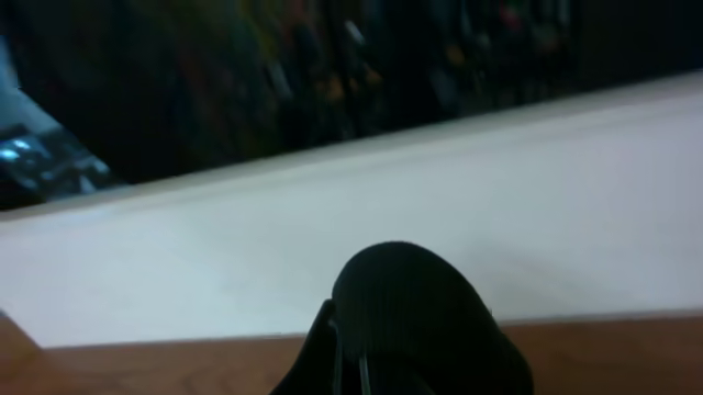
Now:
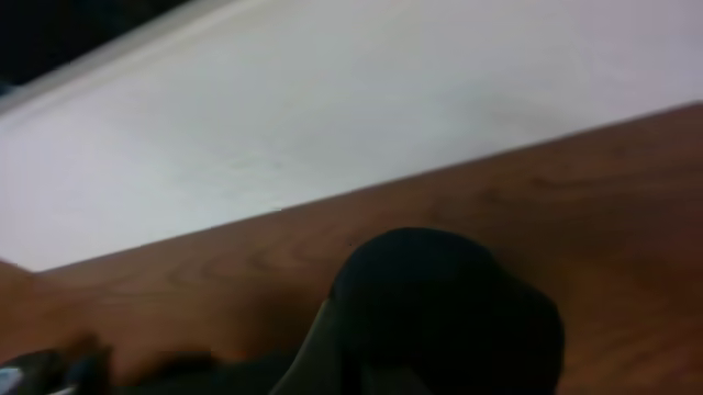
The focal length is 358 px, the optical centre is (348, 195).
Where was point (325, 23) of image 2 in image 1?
[394, 193]
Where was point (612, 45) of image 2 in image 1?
[624, 251]
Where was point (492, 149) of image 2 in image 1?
[518, 318]
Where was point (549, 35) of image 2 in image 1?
[572, 234]
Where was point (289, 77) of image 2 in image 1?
[354, 225]
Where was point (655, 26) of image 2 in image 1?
[658, 244]
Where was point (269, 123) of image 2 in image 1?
[326, 257]
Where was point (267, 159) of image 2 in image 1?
[314, 286]
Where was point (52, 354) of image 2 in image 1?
out of view
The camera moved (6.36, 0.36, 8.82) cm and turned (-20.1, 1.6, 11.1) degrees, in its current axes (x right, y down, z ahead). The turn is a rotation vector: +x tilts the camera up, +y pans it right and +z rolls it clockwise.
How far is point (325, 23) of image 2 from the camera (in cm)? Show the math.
Same point in image 1: (394, 193)
Lens distortion: small
With the camera's turn undone = (394, 193) rotated by (20.1, -1.6, -11.1) degrees = (373, 54)
Parallax in x = 373 − 325 = 48 px
Pixels from centre = 373 − 348 = 25 px
Depth = (focal length × move right − pixels from centre × move ahead) / parallax = (358 × 6.36 − 25 × 8.82) / 48 = (2276.88 − 220.5) / 48 = 2056.38 / 48 = 42.8 cm
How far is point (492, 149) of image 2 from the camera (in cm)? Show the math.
Same point in image 1: (518, 318)
Lens distortion: small
With the camera's turn undone = (518, 318) rotated by (20.1, -1.6, -11.1) degrees = (507, 156)
Parallax in x = 507 − 492 = 15 px
Pixels from centre = 507 − 348 = 159 px
Depth = (focal length × move right − pixels from centre × move ahead) / parallax = (358 × 6.36 − 159 × 8.82) / 15 = (2276.88 − 1402.38) / 15 = 874.5 / 15 = 58.3 cm
